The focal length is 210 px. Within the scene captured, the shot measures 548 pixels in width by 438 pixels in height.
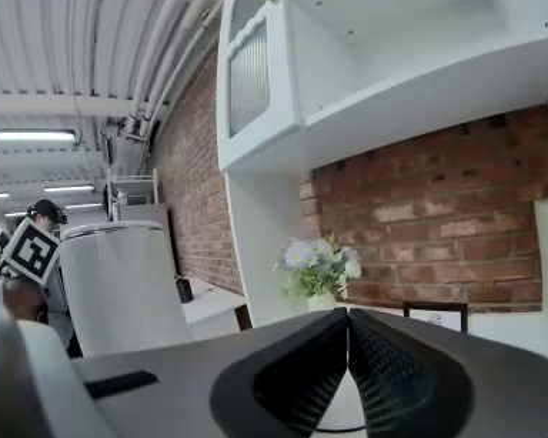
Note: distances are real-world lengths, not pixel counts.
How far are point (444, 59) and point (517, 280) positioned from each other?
512 millimetres

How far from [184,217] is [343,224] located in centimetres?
182.6

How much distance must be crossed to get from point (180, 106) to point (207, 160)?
1144 millimetres

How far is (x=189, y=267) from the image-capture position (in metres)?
2.23

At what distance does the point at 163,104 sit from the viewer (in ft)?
8.63

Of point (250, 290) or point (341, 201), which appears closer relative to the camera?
point (250, 290)

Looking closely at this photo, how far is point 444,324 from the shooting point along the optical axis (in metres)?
0.36

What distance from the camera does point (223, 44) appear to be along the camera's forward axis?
560 millimetres

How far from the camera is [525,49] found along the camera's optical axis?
0.273 feet

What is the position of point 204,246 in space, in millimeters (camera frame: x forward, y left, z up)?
(1753, 543, -210)

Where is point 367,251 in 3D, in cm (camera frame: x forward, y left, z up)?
(61.4, -28.0, -10.5)

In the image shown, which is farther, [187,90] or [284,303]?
[187,90]

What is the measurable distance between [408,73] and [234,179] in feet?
1.57

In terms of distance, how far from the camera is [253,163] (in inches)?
21.36

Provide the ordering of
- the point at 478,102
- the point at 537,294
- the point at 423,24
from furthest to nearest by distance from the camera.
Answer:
the point at 423,24 → the point at 537,294 → the point at 478,102

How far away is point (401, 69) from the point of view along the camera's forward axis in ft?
1.29

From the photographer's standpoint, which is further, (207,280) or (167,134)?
(167,134)

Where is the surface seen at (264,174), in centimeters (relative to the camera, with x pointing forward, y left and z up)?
(64.7, 3.0, 13.0)

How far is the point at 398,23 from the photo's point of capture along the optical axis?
36.4cm

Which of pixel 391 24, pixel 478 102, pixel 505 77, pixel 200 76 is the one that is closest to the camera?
pixel 505 77

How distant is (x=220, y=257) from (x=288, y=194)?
3.229 feet

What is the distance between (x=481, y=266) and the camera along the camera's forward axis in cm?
35.0

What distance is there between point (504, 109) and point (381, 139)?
26.9 centimetres
